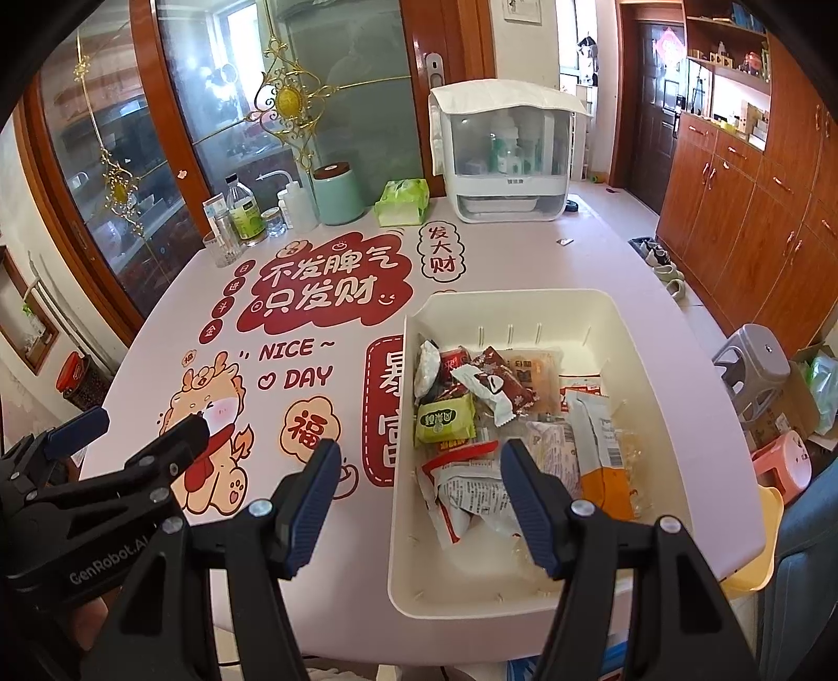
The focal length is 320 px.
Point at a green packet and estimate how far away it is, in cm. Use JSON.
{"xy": [446, 419], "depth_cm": 29.6}
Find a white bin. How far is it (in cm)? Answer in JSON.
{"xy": [475, 578], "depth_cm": 24.1}
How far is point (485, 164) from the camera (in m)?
0.521
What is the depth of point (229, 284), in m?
0.606
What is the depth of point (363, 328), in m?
0.460
